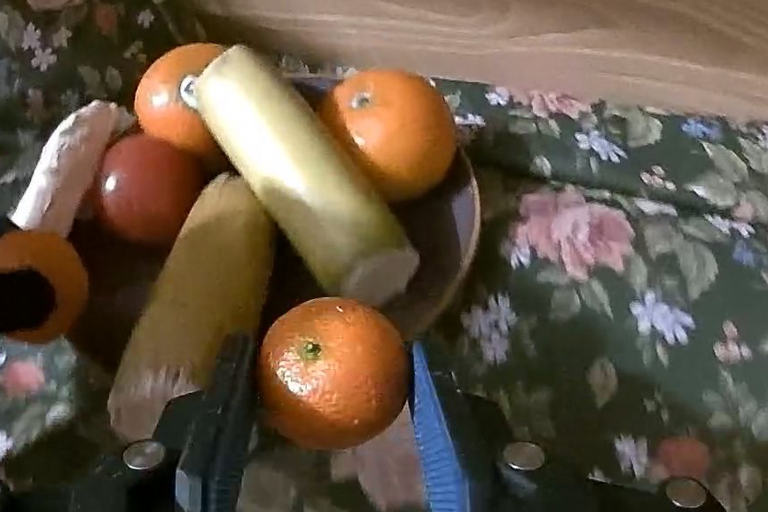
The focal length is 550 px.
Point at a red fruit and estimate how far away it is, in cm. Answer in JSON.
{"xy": [148, 182], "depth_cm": 21.3}
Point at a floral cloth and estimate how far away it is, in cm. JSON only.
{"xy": [685, 295], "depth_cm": 19.5}
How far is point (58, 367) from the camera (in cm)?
20.5
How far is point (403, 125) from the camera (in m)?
0.211
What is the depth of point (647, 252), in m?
0.215
